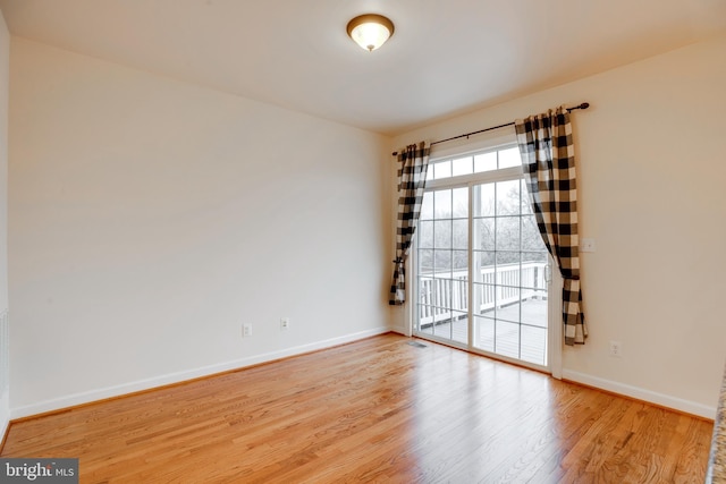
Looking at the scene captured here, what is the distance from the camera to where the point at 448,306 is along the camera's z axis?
13.8 feet

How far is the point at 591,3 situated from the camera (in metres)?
2.07

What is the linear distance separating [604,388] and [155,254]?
3.84 meters

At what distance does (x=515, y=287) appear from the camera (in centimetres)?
353

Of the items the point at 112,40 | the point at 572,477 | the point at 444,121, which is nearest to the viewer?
the point at 572,477

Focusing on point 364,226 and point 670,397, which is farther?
point 364,226

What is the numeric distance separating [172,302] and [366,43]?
2.55 m

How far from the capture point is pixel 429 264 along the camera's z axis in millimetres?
4410

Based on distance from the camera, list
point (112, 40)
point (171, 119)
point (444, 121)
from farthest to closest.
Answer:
1. point (444, 121)
2. point (171, 119)
3. point (112, 40)

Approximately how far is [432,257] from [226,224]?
2396 mm

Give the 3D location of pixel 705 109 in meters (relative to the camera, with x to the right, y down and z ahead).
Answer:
(2.37, -0.92, 2.46)

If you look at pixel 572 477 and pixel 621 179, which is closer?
pixel 572 477

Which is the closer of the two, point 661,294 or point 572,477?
point 572,477

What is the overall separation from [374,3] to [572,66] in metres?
1.73

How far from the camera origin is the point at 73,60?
2.61 m

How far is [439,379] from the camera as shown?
10.3 feet

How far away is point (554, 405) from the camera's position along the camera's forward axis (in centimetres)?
264

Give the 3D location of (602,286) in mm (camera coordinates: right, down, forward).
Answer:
(1980, 365, 2936)

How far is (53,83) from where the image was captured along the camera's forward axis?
254 centimetres

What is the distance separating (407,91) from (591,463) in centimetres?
304

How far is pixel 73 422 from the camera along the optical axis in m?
2.41

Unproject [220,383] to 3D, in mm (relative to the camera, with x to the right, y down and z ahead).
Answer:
(-1233, 1229, 3082)

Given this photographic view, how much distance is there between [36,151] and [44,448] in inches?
76.5
